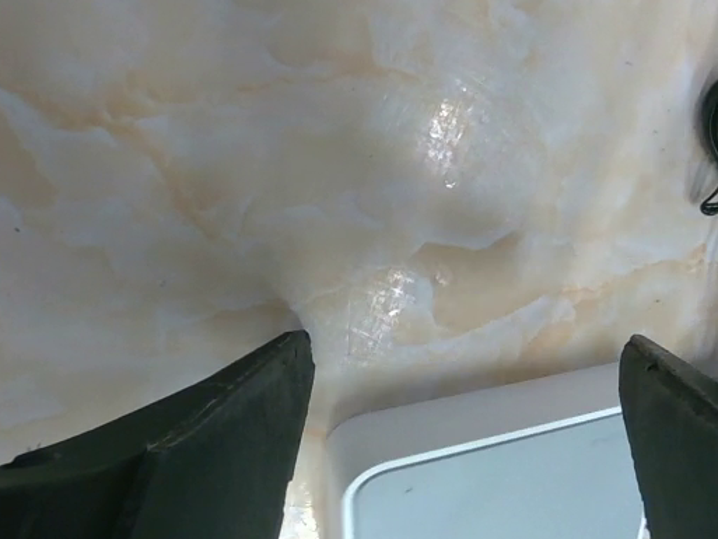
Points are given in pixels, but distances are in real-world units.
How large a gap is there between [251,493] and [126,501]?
0.042 m

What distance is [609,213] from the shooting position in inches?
6.50

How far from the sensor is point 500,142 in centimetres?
14.7

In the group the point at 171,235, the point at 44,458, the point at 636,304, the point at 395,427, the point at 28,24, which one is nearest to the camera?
the point at 44,458

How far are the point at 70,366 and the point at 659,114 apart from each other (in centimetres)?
15.9

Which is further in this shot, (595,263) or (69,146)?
(595,263)

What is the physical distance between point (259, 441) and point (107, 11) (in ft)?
0.273

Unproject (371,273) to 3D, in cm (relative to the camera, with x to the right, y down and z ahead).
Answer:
(0.4, 0.1, 15.3)

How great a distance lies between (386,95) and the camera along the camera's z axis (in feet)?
0.446

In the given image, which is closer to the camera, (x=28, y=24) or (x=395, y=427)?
(x=28, y=24)

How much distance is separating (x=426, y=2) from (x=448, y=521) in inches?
5.17

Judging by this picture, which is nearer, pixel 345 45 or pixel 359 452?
pixel 345 45

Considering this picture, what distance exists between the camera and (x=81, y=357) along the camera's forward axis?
14.3 centimetres

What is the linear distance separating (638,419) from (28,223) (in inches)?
5.16

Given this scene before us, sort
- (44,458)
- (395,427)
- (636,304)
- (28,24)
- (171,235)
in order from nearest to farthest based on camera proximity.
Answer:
(44,458)
(28,24)
(171,235)
(395,427)
(636,304)

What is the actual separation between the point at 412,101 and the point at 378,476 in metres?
0.091

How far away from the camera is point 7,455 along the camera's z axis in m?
0.148

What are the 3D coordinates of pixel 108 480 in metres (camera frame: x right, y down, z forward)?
(-0.027, 0.023, 0.072)

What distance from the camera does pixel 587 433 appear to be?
165mm

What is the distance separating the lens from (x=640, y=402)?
0.400 feet

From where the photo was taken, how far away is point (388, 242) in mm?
151

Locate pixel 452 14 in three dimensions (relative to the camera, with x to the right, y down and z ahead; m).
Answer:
(0.021, -0.056, 0.132)

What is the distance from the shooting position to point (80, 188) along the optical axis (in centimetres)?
12.9
